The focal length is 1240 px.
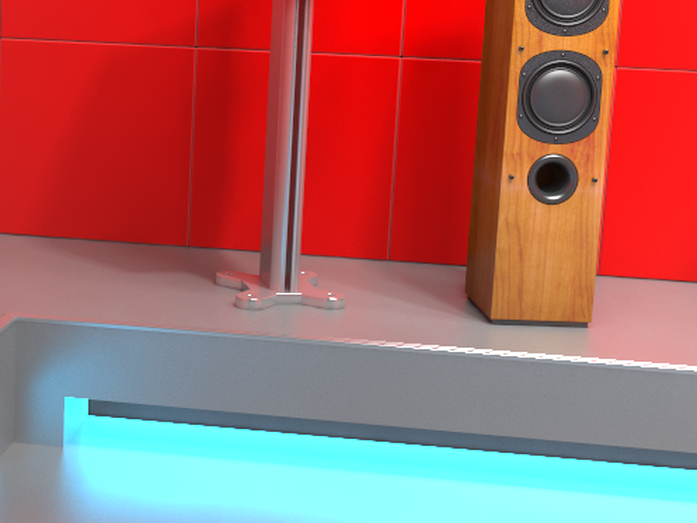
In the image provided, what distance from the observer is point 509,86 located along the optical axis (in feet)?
7.99

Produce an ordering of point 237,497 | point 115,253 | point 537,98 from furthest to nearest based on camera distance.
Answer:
1. point 115,253
2. point 537,98
3. point 237,497

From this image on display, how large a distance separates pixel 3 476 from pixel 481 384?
34.8 inches

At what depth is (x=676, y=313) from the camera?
2.74 meters

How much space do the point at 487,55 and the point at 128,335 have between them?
94 cm

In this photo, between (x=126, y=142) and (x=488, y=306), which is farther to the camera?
(x=126, y=142)

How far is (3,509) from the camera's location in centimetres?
208

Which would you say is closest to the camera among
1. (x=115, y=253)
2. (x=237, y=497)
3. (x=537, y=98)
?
(x=237, y=497)

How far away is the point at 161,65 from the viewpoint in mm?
3017

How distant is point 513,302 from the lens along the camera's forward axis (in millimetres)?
2527

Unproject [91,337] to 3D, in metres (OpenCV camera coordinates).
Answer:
(-0.49, 0.14, 2.34)

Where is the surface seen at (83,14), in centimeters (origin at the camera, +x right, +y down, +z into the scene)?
(-65, -61, 300)

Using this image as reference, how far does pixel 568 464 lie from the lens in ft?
8.24

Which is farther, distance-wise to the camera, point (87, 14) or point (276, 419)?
point (87, 14)

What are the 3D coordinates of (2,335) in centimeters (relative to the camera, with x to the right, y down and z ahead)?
(-64, 14, 226)

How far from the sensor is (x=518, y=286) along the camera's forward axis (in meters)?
2.52

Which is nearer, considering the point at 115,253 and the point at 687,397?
the point at 687,397

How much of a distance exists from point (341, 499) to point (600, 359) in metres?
0.53

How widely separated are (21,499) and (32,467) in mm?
151

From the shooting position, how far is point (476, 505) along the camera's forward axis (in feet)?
7.45

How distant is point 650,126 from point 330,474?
1.21 metres

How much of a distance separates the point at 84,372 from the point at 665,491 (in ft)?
3.63

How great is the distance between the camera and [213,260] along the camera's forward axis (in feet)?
9.75
